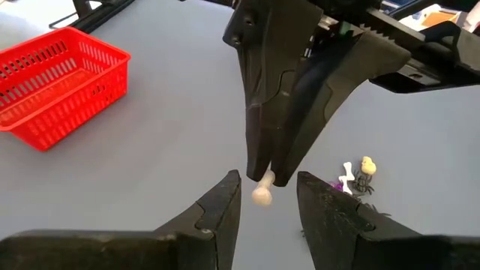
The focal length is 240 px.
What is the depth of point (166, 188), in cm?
25.7
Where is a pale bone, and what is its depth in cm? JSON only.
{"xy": [262, 193], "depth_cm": 10.5}
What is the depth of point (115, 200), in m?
0.242
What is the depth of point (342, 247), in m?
0.064
